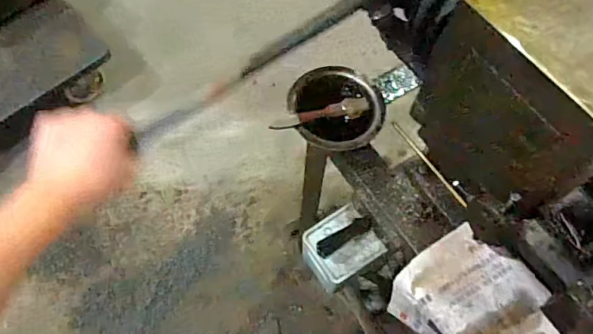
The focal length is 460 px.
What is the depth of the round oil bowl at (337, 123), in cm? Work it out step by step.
Edge pixels: (289, 90), (381, 127)
True size parallel to the image plane ≈ 14.0 cm
Size in pixels = √((381 − 289)² + (127 − 90)²) = 99 px
Distance = focal length × true size / size in pixels = 460 × 14.0 / 99 = 65.1 cm
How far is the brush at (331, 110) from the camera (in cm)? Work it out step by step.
Edge pixels: (269, 125), (368, 109)
True size parallel to the image plane ≈ 13.8 cm
Size in pixels = √((368 − 269)² + (125 − 109)²) = 100 px
Distance = focal length × true size / size in pixels = 460 × 13.8 / 100 = 63.5 cm
